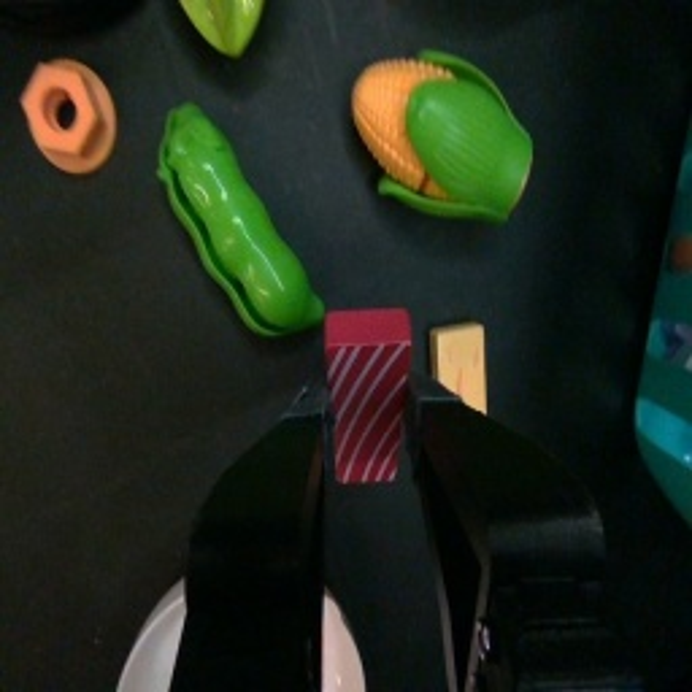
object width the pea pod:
1.2 inches.
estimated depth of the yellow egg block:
8.2 inches.
